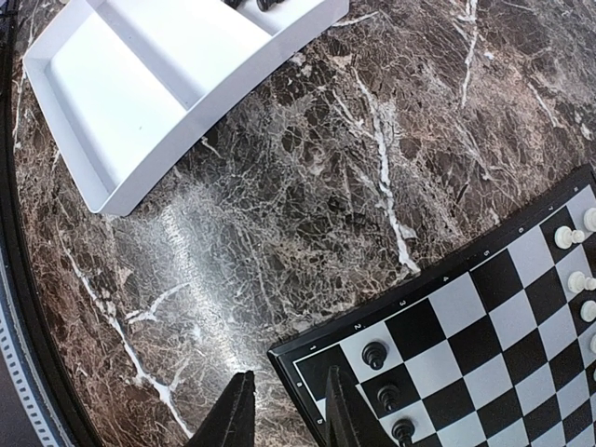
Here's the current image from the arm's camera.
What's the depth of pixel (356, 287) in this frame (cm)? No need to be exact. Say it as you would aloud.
Twenty-one centimetres.
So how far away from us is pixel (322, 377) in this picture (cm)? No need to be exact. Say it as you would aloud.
Nineteen centimetres.
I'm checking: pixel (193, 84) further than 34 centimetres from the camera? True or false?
False.
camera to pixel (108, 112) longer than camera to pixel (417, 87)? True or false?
True.
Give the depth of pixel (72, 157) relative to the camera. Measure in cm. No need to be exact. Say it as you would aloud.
Twenty-three centimetres.
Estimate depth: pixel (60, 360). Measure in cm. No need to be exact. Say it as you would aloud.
Twenty-five centimetres.
